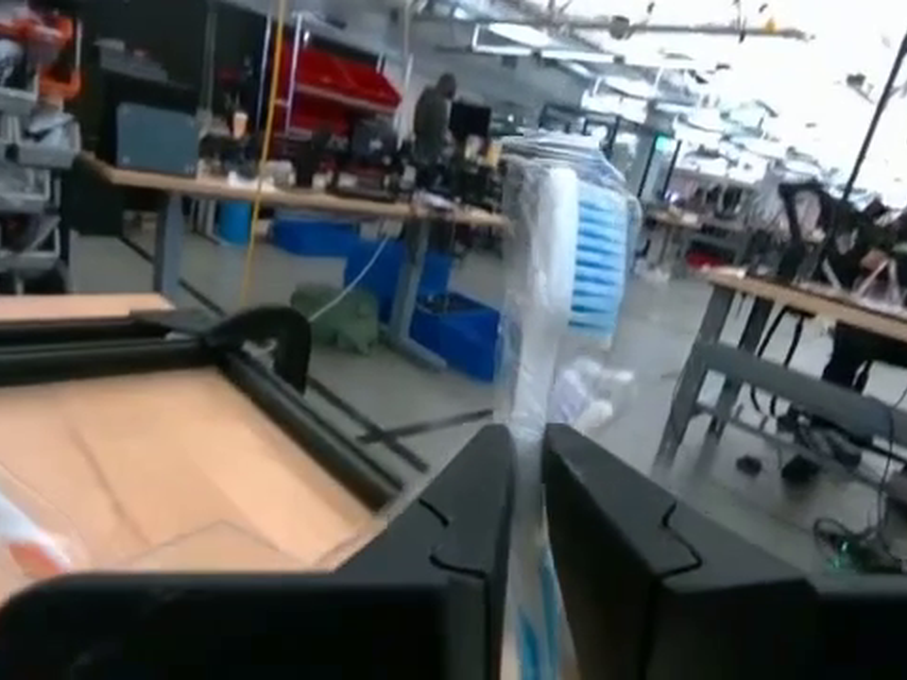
Only counting the approach direction, the toothbrush at 36,544 is forward of the fingertip plane by 128 millimetres.
To face the toothbrush at 36,544 head-on, the hand should translate 206 millimetres left and 126 millimetres down.
